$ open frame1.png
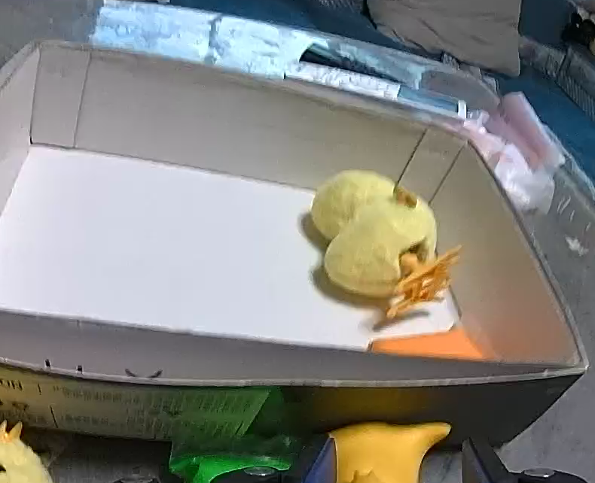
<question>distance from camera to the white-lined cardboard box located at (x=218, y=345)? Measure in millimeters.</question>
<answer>The camera is 168 millimeters from the white-lined cardboard box located at (x=218, y=345).</answer>
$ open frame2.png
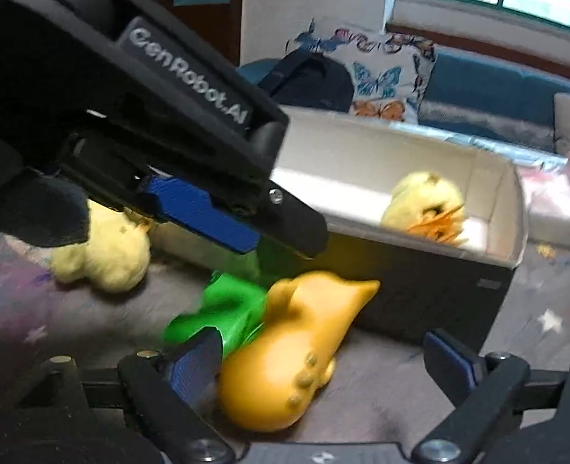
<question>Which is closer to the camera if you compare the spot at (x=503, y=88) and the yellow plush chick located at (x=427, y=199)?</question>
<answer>The yellow plush chick located at (x=427, y=199) is the nearer one.</answer>
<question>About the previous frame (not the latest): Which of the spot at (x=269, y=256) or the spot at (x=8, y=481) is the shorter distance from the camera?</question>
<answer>Looks like the spot at (x=8, y=481).</answer>
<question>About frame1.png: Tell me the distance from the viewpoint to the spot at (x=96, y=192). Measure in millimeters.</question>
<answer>It's about 301 millimeters away.</answer>
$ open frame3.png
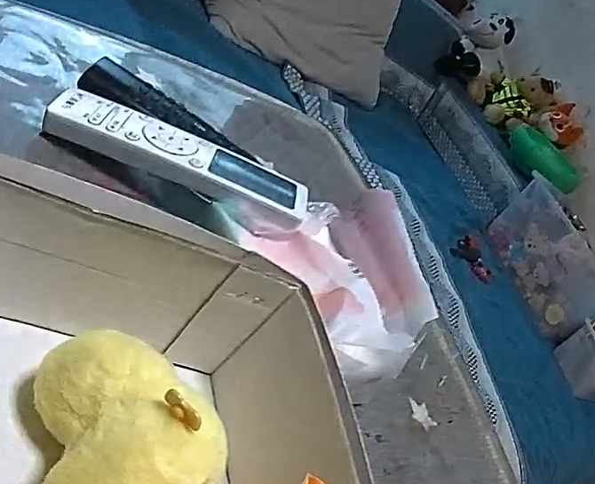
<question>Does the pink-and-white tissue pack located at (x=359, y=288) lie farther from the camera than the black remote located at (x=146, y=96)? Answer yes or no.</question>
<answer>No.</answer>
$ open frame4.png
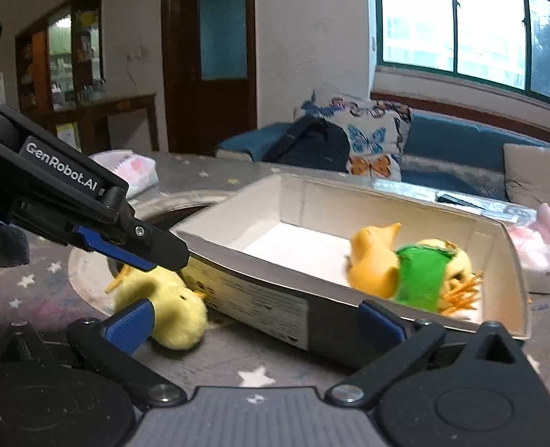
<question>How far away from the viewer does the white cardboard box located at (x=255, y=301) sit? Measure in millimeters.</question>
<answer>Looks like 213 millimeters.</answer>
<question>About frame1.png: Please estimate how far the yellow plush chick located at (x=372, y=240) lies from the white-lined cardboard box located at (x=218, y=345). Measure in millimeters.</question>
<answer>It comes to 132 millimeters.</answer>
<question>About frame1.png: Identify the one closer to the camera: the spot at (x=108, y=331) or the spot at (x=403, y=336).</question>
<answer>The spot at (x=108, y=331).</answer>
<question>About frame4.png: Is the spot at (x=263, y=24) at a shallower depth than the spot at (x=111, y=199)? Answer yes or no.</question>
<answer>No.</answer>
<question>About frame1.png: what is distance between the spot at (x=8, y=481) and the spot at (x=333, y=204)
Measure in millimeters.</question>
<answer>About 217 millimeters, straight-line.</answer>
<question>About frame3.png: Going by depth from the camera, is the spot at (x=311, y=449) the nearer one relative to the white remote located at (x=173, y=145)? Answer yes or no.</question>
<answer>Yes.</answer>
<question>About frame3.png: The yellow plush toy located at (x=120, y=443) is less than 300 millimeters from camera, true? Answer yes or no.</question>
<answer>Yes.</answer>
